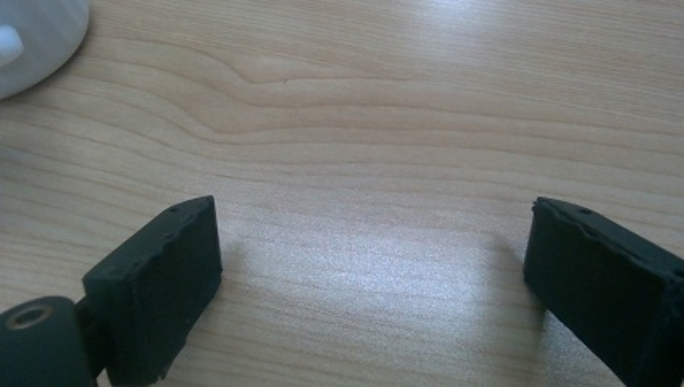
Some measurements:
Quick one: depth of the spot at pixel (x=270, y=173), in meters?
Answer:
About 0.119 m.
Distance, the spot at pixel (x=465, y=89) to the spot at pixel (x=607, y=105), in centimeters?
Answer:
5.5 cm or so.
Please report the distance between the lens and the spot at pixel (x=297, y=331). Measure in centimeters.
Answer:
Maybe 9.7 cm.
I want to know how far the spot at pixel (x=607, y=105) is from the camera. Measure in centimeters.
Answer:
13.4 cm from the camera.
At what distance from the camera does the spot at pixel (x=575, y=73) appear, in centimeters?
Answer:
It's 14.1 cm away.
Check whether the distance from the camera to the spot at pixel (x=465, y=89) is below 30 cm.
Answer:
Yes
